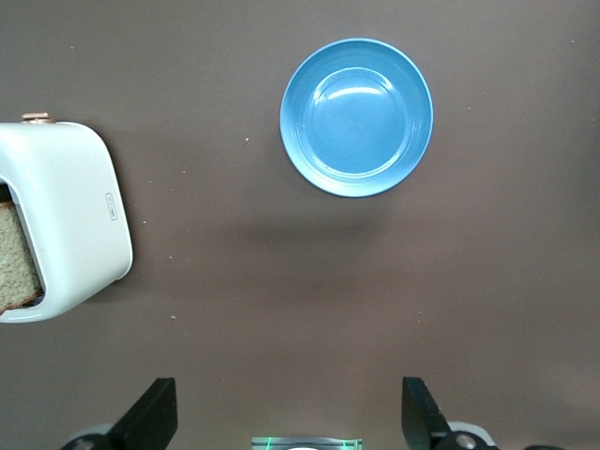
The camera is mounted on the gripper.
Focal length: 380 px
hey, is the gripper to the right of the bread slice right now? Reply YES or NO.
YES.
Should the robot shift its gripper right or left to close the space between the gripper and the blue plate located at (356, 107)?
Right.
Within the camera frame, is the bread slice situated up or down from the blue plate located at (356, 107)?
Down.
